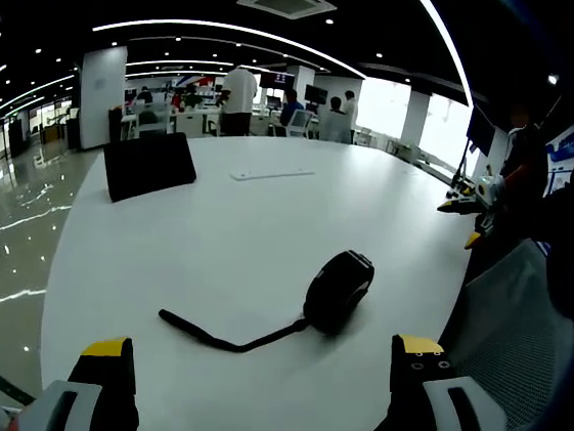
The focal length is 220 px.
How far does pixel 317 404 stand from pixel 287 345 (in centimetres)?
7.7

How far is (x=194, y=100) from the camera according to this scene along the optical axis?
3.031 metres

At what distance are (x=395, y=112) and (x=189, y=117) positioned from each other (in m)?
5.225

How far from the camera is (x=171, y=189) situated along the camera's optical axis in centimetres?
45.8

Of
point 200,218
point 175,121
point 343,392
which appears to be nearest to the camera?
point 343,392

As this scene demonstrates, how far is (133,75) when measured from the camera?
4.267 metres

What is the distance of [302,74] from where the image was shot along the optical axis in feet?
19.282

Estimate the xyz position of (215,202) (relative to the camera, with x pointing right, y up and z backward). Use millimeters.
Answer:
(-150, 29, -438)

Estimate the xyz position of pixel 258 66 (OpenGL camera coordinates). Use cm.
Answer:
(-85.5, 502.6, -595.6)

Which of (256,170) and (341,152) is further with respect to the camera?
(341,152)

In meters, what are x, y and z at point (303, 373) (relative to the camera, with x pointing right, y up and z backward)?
(0.020, -0.161, -0.180)

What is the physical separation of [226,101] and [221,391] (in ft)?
9.796

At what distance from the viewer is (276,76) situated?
15.239 feet

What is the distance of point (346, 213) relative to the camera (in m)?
0.493

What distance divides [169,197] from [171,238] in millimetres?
150

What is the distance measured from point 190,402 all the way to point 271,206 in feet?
1.271

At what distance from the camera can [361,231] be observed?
0.435m

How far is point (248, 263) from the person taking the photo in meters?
0.305

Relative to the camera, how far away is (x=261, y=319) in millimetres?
230

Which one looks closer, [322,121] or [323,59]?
[322,121]

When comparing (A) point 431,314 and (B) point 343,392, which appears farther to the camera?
(A) point 431,314

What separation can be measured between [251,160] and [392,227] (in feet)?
1.608

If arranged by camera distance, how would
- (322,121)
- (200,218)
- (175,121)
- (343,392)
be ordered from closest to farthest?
(343,392)
(200,218)
(322,121)
(175,121)
